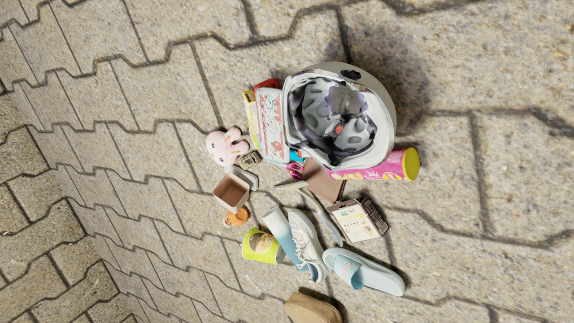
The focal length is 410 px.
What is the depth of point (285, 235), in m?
1.258
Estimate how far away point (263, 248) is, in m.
1.311
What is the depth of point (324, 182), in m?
1.076
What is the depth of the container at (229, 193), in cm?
131.3
